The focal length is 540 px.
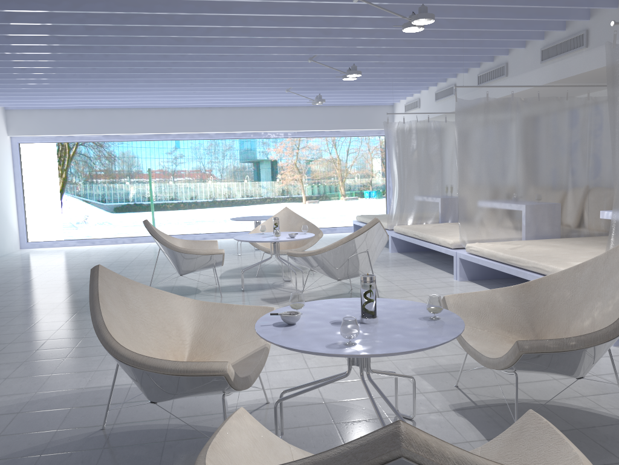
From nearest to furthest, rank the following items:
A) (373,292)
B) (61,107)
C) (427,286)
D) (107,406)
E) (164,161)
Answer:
1. (373,292)
2. (107,406)
3. (427,286)
4. (61,107)
5. (164,161)

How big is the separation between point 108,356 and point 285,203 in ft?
28.6

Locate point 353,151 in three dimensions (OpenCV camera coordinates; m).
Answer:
(1.01, -1.85, 12.18)

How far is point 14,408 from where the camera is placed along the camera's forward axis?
2.71 meters

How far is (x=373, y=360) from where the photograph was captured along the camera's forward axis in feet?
10.6

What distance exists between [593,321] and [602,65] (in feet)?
10.9

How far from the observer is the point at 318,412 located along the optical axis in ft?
8.38

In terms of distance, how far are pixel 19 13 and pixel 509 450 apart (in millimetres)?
4833

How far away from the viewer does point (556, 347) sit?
2.01m

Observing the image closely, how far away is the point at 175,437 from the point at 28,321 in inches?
108

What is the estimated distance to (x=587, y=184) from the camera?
5.73 meters

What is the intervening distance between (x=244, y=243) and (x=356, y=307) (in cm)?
714

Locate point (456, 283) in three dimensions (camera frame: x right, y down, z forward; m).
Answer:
(1.48, 0.52, 5.41)

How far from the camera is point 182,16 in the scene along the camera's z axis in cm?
464

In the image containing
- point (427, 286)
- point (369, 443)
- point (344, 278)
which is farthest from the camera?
point (427, 286)

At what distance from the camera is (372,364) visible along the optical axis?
3.18 metres

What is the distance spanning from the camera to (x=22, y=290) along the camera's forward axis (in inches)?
229

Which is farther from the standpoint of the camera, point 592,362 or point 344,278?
point 344,278

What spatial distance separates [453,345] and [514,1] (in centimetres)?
287

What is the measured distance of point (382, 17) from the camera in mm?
4593

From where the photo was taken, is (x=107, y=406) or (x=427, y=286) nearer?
(x=107, y=406)

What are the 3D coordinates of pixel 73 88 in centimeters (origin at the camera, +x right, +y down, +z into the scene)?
(-329, -201, 746)

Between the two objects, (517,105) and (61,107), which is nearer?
(517,105)
